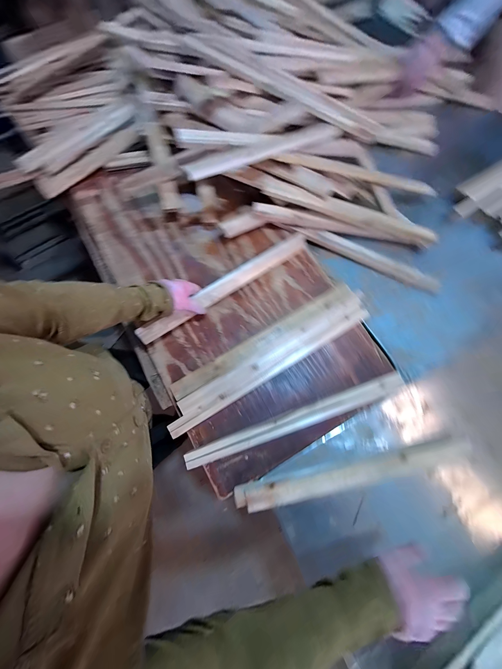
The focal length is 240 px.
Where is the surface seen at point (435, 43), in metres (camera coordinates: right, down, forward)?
(0.593, -0.939, 0.775)

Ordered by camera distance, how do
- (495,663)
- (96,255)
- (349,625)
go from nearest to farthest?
1. (349,625)
2. (495,663)
3. (96,255)

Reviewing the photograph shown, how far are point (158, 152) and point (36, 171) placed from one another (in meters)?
0.400

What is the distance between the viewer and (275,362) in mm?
547

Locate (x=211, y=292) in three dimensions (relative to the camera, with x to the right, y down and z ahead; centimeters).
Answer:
(-9.5, -10.2, 57.8)

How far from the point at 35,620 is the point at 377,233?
0.844 metres

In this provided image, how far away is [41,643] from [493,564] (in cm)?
81.3

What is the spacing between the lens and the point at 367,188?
678 mm

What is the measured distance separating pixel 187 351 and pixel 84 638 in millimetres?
456

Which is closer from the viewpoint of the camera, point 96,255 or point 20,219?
point 96,255

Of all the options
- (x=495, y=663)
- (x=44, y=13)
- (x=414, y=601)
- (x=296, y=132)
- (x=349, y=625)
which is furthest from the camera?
(x=44, y=13)

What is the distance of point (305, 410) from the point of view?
524 mm

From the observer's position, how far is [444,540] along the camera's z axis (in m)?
0.499

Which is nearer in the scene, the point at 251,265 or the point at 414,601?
the point at 414,601

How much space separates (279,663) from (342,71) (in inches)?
51.45

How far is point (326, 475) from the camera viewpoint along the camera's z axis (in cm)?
51.0

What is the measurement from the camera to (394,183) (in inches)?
26.07

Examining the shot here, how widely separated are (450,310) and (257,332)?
0.569 m

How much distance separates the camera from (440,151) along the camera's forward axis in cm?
80.0

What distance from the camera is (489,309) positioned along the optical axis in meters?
0.654

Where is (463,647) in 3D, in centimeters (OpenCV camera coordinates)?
(37.9, 55.9, 42.9)

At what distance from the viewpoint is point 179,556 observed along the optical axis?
40.97 inches

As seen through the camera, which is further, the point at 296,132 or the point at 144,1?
the point at 144,1
